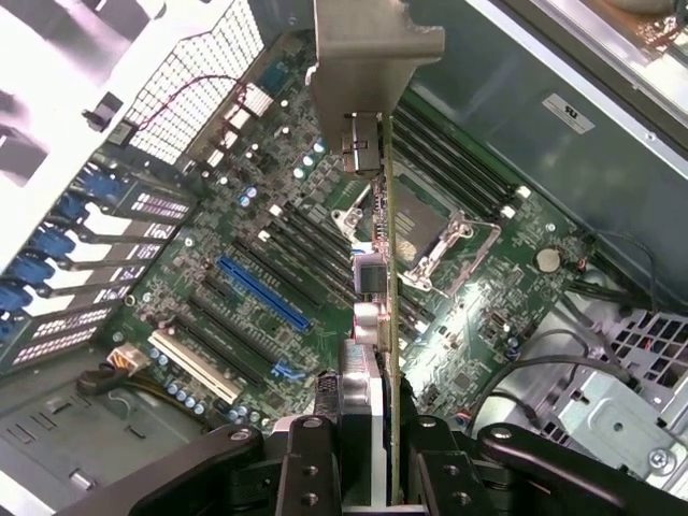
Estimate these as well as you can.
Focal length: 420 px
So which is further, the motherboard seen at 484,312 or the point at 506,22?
The motherboard seen at 484,312.
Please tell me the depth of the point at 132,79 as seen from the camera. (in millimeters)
200 millimeters.
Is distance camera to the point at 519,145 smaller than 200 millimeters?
No.
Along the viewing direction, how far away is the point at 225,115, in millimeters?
322 millimeters.
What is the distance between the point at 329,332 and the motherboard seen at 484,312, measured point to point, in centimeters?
13.0 centimeters.
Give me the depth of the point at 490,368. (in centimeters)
35.2 centimeters.
